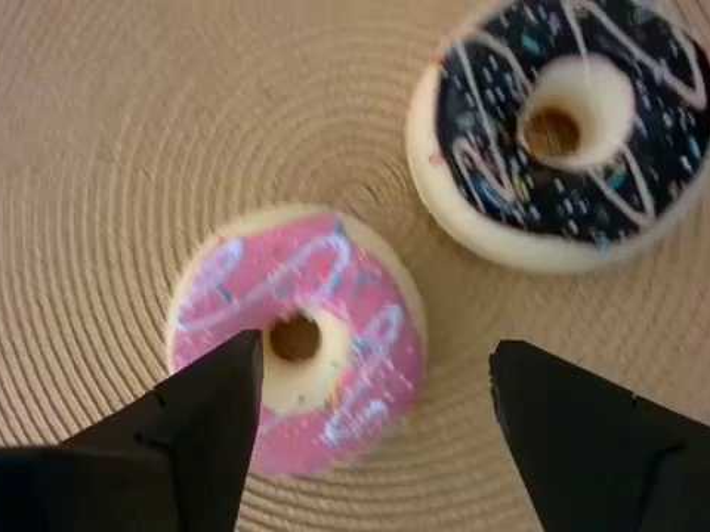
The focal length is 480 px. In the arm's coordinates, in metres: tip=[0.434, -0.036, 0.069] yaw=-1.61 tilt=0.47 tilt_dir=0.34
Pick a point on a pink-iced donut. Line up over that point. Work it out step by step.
Pink-iced donut: pixel (296, 260)
Where the gripper would land: (390, 347)
Error right in the image ≈ -0.027 m
Error up in the image ≈ 0.024 m
Image right, in the arm's axes = (cos(yaw), sin(yaw)) = (cos(-1.61), sin(-1.61)) = (-0.039, -0.999)
Image up, in the arm's axes = (-sin(yaw), cos(yaw)) = (0.999, -0.039)
Move = error right · image right + error up · image up = -0.027 · (-0.039, -0.999) + 0.024 · (0.999, -0.039) = (0.025, 0.026) m
Target = tip + move = (0.434, -0.036) + (0.025, 0.026) = (0.459, -0.010) m
Distance to move = √(0.025² + 0.026²) = 0.036 m
Lined up before moving (within 0.02 m)? 0.036 ≥ 0.02, so no
